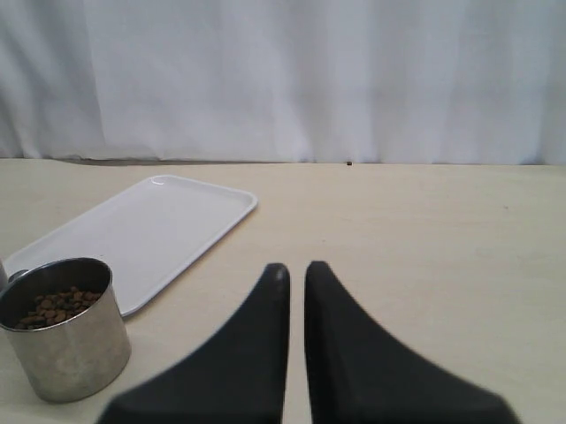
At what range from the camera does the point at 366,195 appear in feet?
1.998

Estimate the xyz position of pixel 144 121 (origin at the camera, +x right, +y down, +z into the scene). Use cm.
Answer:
(-22.2, -12.0, 70.6)

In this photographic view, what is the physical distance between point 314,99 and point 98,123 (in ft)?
1.167

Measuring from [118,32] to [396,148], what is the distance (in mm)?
452

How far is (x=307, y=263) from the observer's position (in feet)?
1.561

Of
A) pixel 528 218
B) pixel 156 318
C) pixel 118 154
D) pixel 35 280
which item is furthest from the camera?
pixel 118 154

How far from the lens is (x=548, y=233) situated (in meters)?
0.507

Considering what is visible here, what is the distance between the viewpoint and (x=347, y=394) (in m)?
0.057

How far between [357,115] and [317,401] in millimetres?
606

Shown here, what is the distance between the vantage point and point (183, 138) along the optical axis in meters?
0.716

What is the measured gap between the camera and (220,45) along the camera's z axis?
0.636 metres

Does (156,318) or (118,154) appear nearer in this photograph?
(156,318)

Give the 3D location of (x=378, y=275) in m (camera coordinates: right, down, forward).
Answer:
(0.100, 0.082, 0.452)

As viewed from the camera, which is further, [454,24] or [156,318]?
[454,24]

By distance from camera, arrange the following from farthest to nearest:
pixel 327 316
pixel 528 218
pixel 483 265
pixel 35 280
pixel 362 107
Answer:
pixel 362 107 > pixel 528 218 > pixel 483 265 > pixel 35 280 > pixel 327 316

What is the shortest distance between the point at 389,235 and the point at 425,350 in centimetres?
17.4

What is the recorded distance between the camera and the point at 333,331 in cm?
8.0

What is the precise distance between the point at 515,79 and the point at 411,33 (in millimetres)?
158

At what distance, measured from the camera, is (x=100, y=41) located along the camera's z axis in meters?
0.653

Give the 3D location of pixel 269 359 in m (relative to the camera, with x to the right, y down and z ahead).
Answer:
(-0.002, 0.026, 0.069)

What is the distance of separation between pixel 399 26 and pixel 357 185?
223mm

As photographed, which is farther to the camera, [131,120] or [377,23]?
[131,120]

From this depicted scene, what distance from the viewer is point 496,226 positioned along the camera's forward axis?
0.525 meters
